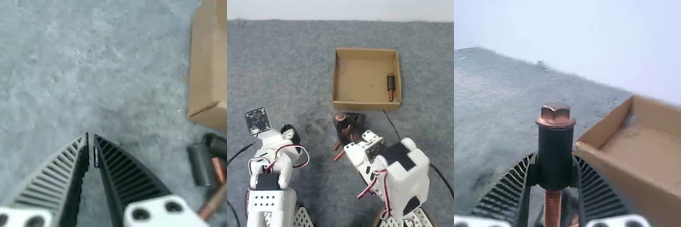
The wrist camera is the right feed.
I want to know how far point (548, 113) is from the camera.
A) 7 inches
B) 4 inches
B
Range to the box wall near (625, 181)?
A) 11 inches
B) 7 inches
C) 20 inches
B
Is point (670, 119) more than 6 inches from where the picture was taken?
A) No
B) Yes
B
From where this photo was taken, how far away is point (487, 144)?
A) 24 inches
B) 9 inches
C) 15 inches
B
